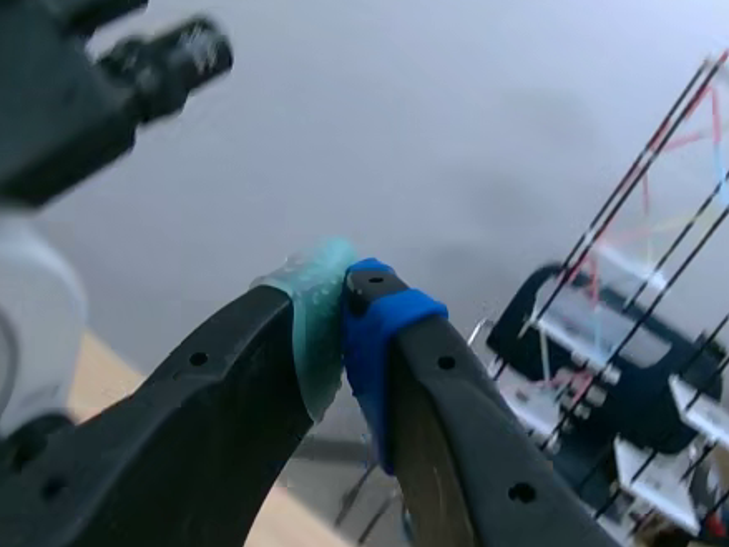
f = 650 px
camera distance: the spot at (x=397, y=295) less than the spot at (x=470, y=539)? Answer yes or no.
no
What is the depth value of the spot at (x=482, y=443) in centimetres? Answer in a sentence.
The camera is separated from the spot at (x=482, y=443) by 7.2 centimetres.
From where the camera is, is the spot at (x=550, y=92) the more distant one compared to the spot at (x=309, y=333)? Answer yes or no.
yes
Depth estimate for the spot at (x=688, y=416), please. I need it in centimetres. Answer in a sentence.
Measured from the camera, the spot at (x=688, y=416) is 98.6 centimetres away.
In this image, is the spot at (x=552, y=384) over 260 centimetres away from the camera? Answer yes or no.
no
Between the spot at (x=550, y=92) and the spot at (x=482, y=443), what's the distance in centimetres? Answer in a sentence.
The segment joining the spot at (x=550, y=92) and the spot at (x=482, y=443) has a length of 121.9 centimetres.
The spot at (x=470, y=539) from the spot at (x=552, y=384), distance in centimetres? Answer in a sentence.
Going straight from the spot at (x=470, y=539) to the spot at (x=552, y=384) covers 119.1 centimetres.
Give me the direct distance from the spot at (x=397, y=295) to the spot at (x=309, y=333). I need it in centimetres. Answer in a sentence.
A string stretched from the spot at (x=397, y=295) to the spot at (x=309, y=333) would measure 1.8 centimetres.
